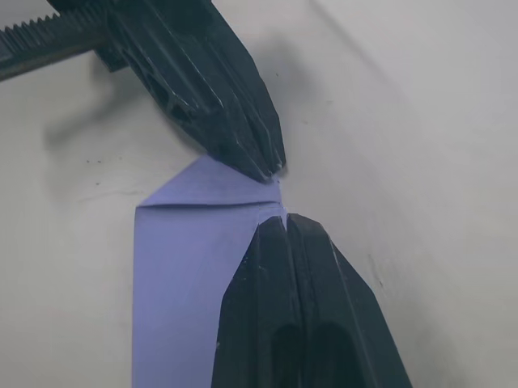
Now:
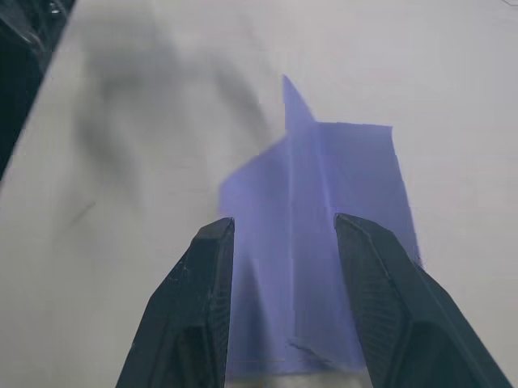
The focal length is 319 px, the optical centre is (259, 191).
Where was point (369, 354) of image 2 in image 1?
on the gripper
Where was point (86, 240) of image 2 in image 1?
out of view
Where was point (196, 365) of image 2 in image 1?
on the gripper
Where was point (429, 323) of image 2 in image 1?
on the gripper
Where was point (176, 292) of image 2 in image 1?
on the gripper
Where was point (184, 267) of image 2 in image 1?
on the gripper
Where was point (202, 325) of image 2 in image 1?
on the gripper
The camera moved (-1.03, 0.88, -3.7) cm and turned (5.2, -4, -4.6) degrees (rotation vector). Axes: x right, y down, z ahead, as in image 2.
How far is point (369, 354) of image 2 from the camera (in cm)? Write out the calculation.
In image 1: it moves with the camera, so can't triangulate
Estimated depth ~ 7.1 cm
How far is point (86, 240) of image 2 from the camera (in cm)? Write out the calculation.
In image 1: out of view, so can't triangulate
Estimated depth ~ 13.8 cm
